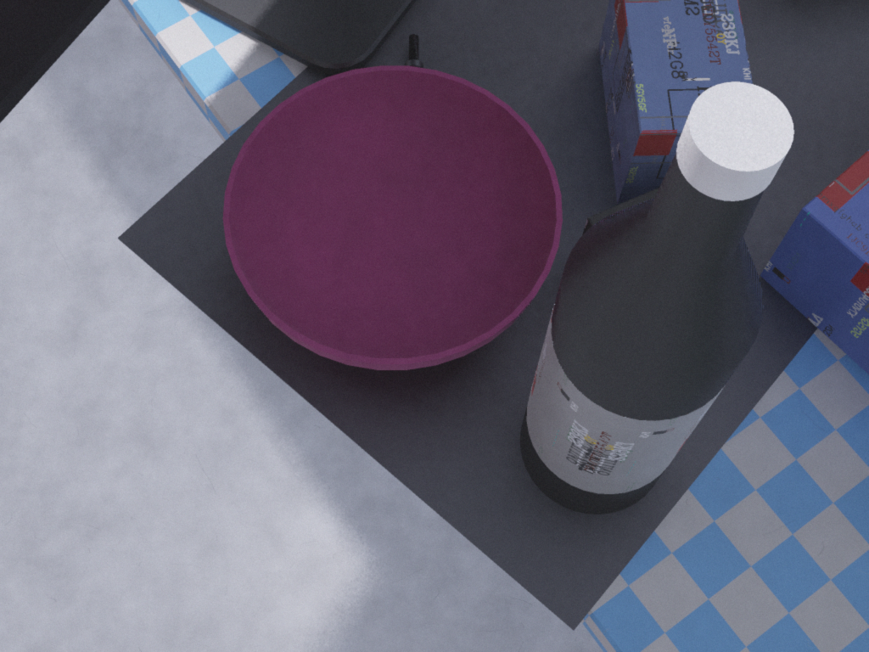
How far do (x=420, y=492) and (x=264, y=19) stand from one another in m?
0.303

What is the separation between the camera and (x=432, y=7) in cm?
72.0

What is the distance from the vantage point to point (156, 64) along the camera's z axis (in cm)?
154.7

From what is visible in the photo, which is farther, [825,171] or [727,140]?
[825,171]

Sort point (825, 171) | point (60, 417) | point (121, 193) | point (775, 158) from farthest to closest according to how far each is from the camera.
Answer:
point (121, 193) > point (60, 417) > point (825, 171) > point (775, 158)

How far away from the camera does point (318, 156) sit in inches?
25.56

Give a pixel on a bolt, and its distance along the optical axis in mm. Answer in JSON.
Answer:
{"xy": [413, 52], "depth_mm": 697}

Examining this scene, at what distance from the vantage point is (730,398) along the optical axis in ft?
2.044

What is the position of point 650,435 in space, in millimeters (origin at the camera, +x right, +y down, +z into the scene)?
(88, 44, 476)

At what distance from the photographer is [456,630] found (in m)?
1.267

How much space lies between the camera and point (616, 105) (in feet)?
2.165

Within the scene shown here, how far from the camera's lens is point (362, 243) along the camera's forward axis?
25.63 inches

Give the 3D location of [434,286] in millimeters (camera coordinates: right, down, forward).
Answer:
(0, -22, 641)

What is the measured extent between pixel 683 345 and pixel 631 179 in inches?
9.75

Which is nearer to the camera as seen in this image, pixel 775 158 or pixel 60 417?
pixel 775 158

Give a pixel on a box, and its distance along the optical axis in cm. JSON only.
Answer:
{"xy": [663, 78], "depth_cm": 61.2}

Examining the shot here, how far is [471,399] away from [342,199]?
13.6 centimetres

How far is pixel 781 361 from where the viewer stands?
632mm

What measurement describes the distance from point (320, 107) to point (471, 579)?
2.531 ft
